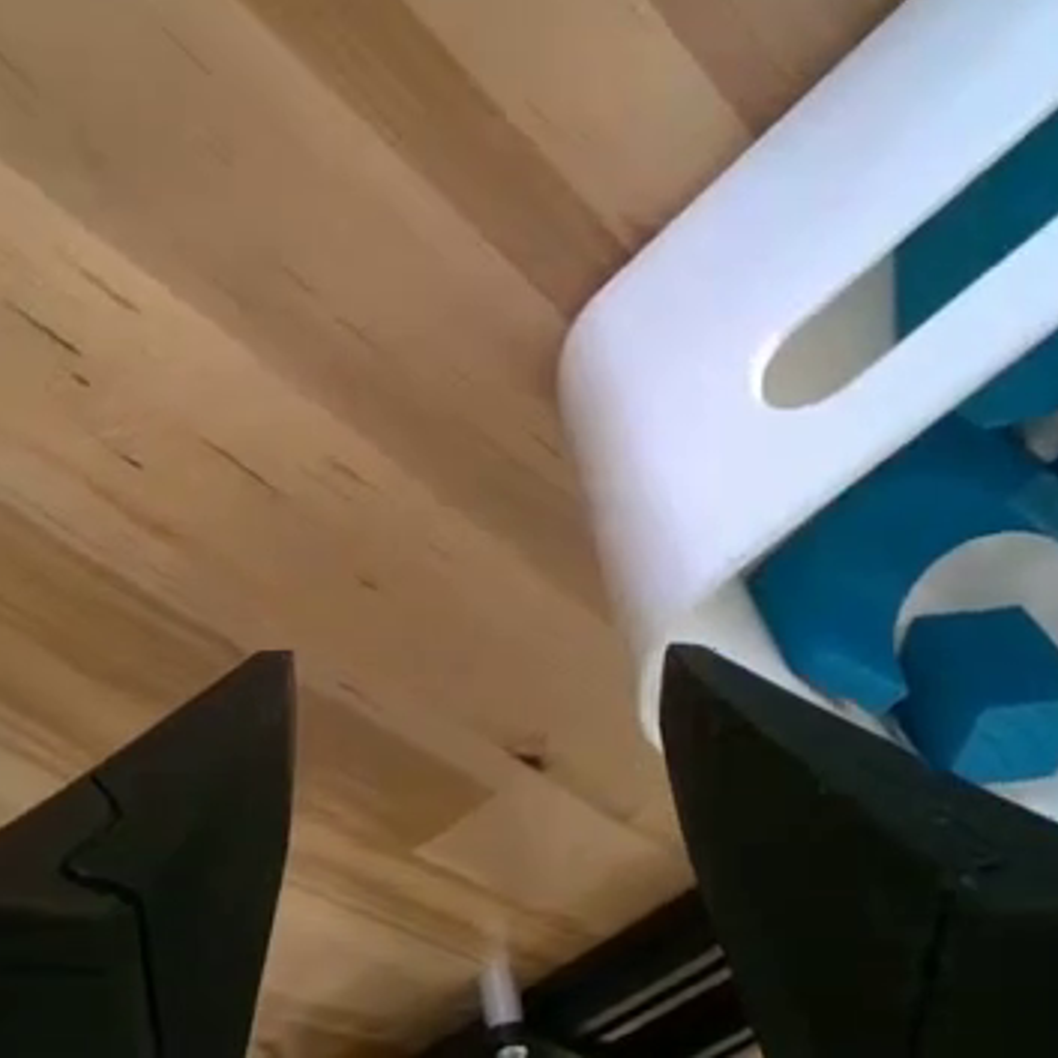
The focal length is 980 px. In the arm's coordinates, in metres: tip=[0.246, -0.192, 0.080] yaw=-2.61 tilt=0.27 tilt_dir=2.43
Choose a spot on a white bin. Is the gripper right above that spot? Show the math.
White bin: at (708, 370)
Where the gripper would land: (408, 340)
Gap right in the image ≈ 0.039 m
Gap up in the image ≈ 0.017 m (measured parallel to the ground, though from here the point appears below the landing spot)
Image right, in the arm's axes = (cos(yaw), sin(yaw)) = (cos(-2.61), sin(-2.61)) = (-0.862, -0.507)
Image up, in the arm's axes = (-sin(yaw), cos(yaw)) = (0.507, -0.862)
Move = gap right × image right + gap up × image up = 0.039 × (-0.862, -0.507) + 0.017 × (0.507, -0.862) = (-0.025, -0.034) m
New position = tip + move = (0.246, -0.192) + (-0.025, -0.034) = (0.221, -0.226) m
Length of the move = √((-0.025)² + (-0.034)²) = 0.042 m
Lined up (within 0.02 m)? 0.042 ≥ 0.02, so no
